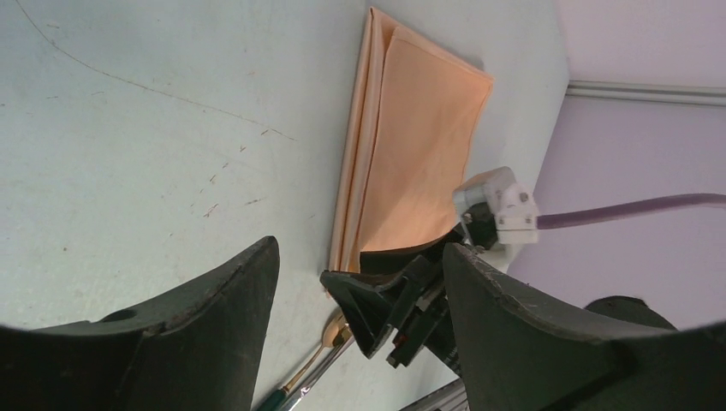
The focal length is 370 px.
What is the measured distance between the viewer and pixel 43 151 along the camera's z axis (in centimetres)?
15.9

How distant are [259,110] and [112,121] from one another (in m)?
0.084

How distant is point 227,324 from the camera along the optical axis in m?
0.093

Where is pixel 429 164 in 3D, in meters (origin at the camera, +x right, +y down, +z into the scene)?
(0.074, -0.049, 0.422)

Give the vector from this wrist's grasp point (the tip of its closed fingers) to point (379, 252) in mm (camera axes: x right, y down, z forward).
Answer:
(14, 21, 171)

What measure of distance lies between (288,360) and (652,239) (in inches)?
30.06

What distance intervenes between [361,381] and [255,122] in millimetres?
340

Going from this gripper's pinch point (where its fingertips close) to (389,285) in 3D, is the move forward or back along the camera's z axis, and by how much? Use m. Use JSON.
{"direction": "forward", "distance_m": 0.093}

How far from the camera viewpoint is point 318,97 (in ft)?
0.892

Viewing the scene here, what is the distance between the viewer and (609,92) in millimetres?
804

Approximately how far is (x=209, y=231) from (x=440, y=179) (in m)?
0.297

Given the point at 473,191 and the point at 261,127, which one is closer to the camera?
the point at 473,191

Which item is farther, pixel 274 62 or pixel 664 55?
pixel 664 55

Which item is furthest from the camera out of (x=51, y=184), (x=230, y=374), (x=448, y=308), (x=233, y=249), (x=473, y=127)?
(x=473, y=127)

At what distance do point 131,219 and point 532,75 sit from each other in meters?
0.642

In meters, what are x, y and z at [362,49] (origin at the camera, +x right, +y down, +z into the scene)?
(-0.002, -0.126, 0.293)

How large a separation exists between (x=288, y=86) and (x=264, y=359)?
0.709ft

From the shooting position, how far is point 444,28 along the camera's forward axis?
378mm

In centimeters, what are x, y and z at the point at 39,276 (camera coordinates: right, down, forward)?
(-15.2, 3.3, 17.0)

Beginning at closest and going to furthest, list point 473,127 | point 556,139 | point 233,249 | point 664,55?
point 233,249 < point 473,127 < point 664,55 < point 556,139

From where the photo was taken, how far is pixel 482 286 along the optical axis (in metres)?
0.102

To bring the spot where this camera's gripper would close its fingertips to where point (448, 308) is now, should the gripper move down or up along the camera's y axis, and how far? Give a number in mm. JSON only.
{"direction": "down", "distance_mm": 45}

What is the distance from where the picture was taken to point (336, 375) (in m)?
0.392

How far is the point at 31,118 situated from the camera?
0.504 feet

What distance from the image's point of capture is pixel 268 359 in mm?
305

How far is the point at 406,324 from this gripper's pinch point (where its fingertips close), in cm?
11.8
